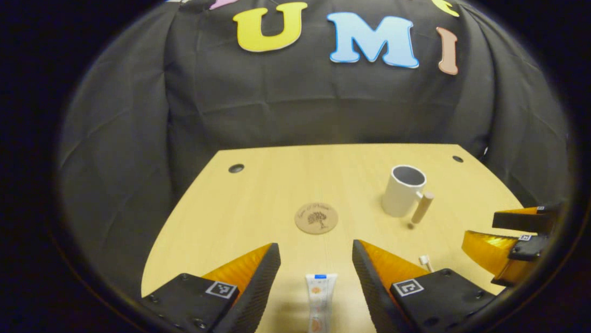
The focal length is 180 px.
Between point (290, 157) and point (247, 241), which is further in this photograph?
point (290, 157)

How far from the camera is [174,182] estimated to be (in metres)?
0.837

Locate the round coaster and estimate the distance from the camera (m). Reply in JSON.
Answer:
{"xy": [316, 218], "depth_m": 0.375}

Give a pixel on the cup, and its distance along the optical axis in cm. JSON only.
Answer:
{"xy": [403, 191], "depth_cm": 29.9}

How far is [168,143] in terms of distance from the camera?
2.570ft

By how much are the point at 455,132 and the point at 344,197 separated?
0.898 meters

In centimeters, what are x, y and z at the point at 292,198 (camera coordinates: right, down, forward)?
(-1.0, 9.5, 44.4)

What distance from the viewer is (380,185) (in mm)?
454

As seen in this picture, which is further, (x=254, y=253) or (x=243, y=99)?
(x=243, y=99)

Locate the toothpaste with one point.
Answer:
(319, 314)

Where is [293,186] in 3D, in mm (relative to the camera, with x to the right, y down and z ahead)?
(-6, 64, 490)

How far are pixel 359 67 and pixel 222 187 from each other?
748 mm

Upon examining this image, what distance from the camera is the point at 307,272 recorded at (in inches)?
10.22

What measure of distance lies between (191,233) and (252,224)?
166mm

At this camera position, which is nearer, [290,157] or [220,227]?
[220,227]

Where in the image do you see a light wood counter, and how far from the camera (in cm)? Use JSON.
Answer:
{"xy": [272, 185], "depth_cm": 49.6}

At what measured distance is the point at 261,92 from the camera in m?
0.696

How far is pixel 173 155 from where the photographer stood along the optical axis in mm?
827

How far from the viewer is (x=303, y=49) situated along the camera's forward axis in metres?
0.569

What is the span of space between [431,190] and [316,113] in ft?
1.921

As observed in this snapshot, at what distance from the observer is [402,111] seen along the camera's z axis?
2.206ft
